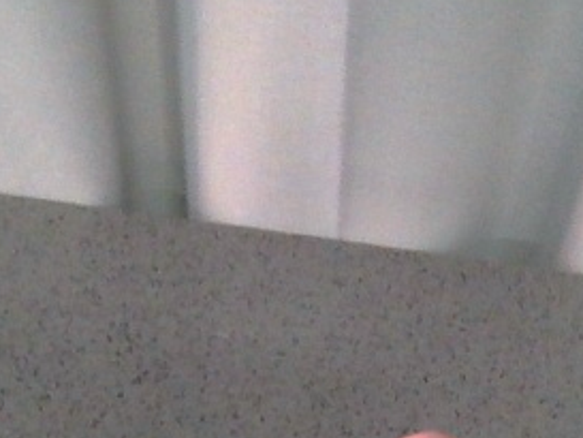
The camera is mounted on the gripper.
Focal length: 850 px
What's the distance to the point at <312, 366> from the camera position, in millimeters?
363 mm
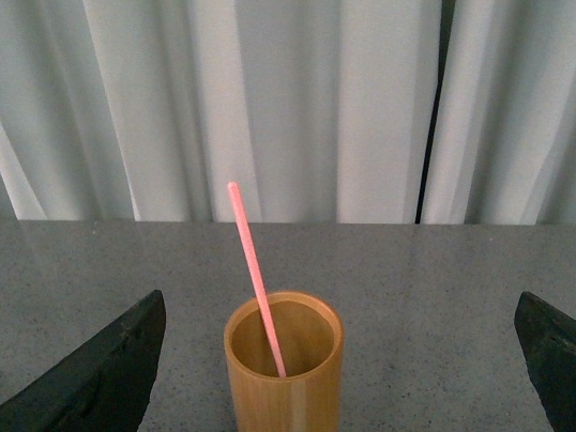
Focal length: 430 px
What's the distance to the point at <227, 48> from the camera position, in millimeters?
513 mm
